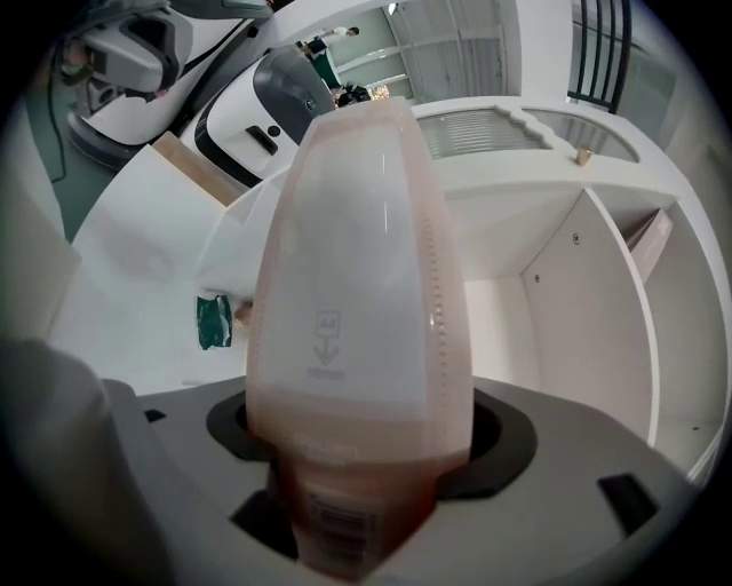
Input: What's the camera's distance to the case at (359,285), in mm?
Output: 76
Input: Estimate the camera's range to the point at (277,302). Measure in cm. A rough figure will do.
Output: 8
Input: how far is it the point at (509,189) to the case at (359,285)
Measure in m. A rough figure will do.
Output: 0.18
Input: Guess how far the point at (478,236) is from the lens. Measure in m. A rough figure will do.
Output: 0.20
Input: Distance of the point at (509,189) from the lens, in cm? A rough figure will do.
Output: 12
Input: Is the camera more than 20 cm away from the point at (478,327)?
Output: yes
